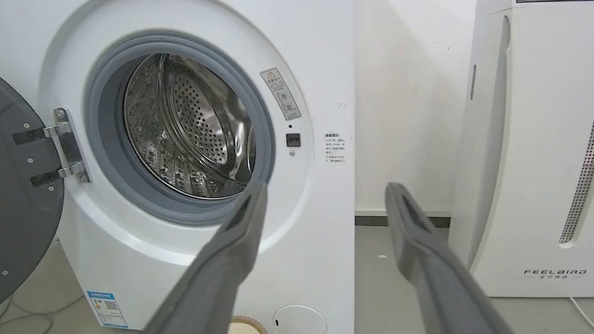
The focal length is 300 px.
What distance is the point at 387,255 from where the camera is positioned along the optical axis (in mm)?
913

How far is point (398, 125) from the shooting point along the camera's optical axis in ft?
2.993

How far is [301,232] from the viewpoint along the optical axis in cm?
52.2

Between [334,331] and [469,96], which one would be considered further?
[469,96]

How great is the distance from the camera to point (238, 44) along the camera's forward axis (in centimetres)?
44.3

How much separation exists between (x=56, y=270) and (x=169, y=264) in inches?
27.81

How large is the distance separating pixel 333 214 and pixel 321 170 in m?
0.083

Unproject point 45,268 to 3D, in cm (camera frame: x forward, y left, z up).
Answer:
(102.6, 84.3, -34.1)

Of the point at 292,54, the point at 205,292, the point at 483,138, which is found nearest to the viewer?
the point at 205,292

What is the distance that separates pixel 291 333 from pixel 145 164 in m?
0.471

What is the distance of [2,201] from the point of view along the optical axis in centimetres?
48.2

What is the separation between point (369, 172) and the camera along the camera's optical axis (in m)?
0.989

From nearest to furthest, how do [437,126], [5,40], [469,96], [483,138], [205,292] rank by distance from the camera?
[205,292], [5,40], [483,138], [469,96], [437,126]

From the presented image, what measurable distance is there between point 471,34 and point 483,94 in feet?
0.936

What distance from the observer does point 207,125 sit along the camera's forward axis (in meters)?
0.906

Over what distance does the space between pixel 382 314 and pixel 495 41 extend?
657 millimetres

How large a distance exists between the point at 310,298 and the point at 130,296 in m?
0.398

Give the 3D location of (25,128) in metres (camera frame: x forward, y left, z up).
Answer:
(0.493, 0.431, 0.061)

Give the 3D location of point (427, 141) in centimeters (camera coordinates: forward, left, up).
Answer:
(91.2, -41.3, 8.1)

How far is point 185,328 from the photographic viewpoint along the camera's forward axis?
62 mm

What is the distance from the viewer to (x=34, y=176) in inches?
20.16

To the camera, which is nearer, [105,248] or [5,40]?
[5,40]

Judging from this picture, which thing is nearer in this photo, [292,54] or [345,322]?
[292,54]
